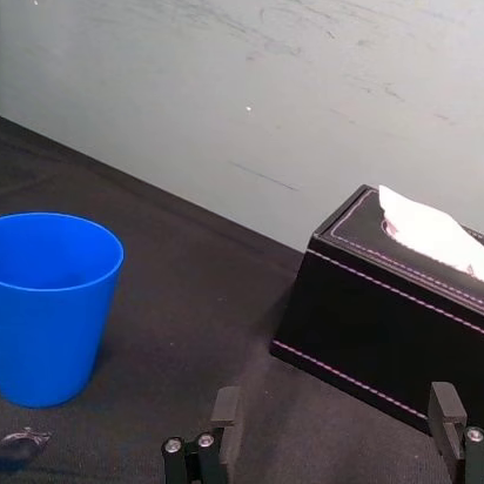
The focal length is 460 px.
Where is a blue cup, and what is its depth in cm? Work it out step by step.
Position in the image: (41, 269)
Opposite edges: (33, 213), (77, 393)
Span in pixels = sqrt((77 - 33)^2 + (393 - 213)^2) = 185 px
True span ≈ 9.5 cm
Depth = focal length * true span / span in pixels = 460 * 9.5 / 185 = 23.6 cm
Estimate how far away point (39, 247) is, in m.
0.234
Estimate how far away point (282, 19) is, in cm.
61.8
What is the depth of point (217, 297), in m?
0.348
